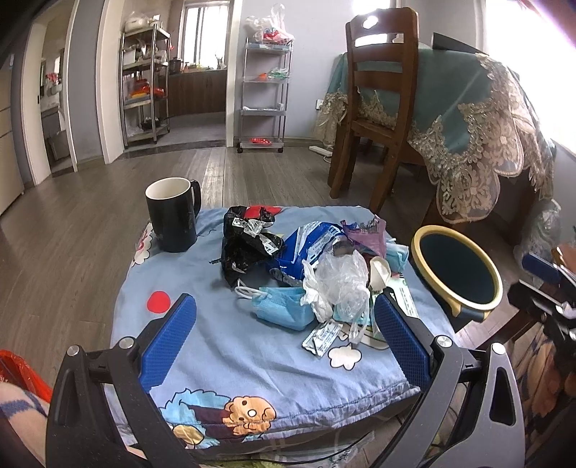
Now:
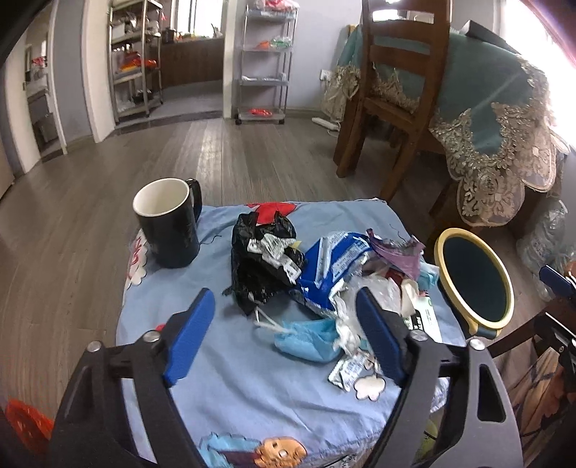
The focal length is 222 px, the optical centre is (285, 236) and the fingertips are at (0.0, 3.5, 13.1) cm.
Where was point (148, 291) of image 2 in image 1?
[149, 268]
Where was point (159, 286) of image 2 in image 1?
[159, 265]
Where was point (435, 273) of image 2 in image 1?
[405, 252]
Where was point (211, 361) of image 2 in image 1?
[195, 323]
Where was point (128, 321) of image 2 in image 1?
[128, 290]
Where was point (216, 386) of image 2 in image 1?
[197, 345]
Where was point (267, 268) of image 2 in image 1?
[248, 241]
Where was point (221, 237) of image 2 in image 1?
[215, 230]
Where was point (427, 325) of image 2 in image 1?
[402, 301]
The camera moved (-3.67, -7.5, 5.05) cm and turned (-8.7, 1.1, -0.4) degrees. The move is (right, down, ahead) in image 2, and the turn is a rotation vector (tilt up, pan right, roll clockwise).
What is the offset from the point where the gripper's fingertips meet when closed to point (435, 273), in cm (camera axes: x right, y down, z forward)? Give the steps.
In image 1: (405, 252)
Lens distortion: too large to triangulate
Depth ≈ 26.4 cm
Right of the camera ≈ 21.7 cm
Down from the camera ≈ 5.5 cm
Offset = (right, down, depth) - fingertips = (21.7, 5.5, 26.4) - (0.0, 3.5, 13.1) = (21.7, 2.0, 13.3) cm
Between the fingers? no
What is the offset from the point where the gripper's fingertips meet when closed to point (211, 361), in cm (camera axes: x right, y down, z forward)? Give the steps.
In image 1: (195, 323)
Lens distortion: too large to triangulate
Depth ≈ 22.2 cm
Right of the camera ≈ -8.8 cm
Down from the camera ≈ 15.0 cm
Offset = (right, down, depth) - fingertips = (-8.8, 15.0, 22.2) - (0.0, 3.5, 13.1) = (-8.8, 11.5, 9.1) cm
Between the fingers? no
